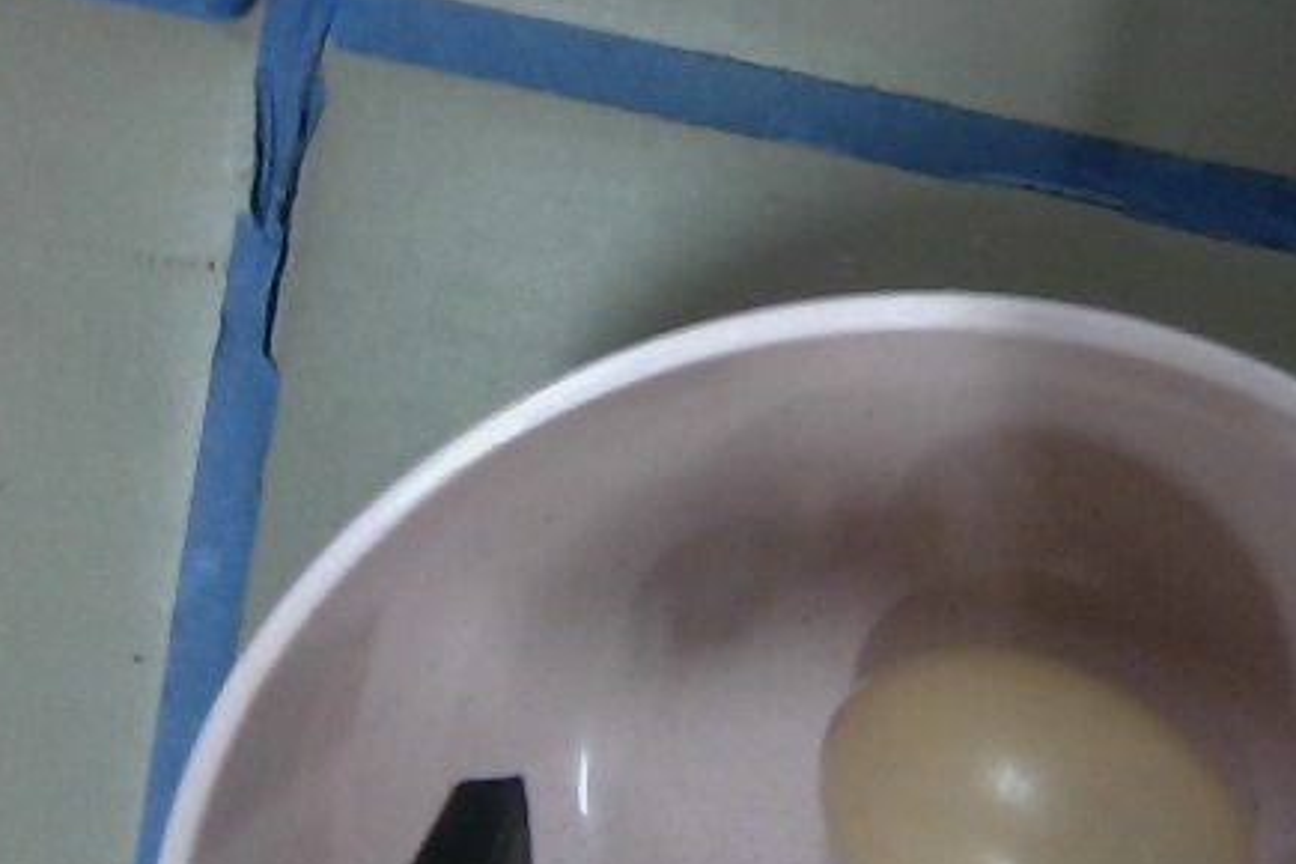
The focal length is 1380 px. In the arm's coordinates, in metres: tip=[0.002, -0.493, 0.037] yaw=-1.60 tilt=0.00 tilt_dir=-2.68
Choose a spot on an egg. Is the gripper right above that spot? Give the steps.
Egg: pixel (1038, 829)
Where the gripper would land: (934, 767)
Error right in the image ≈ 0.013 m
Error up in the image ≈ -0.007 m
Image right, in the arm's axes = (cos(yaw), sin(yaw)) = (cos(-1.60), sin(-1.60)) = (-0.029, -1.000)
Image up, in the arm's axes = (-sin(yaw), cos(yaw)) = (1.000, -0.029)
Move = error right × image right + error up × image up = 0.013 × (-0.029, -1.000) + (-0.007) × (1.000, -0.029) = (-0.007, -0.013) m
Goal = tip + move = (0.002, -0.493) + (-0.007, -0.013) = (-0.005, -0.506) m
Distance to move = √((-0.007)² + (-0.013)²) = 0.015 m
Lined up (within 0.02 m)? 0.015 < 0.02, so yes
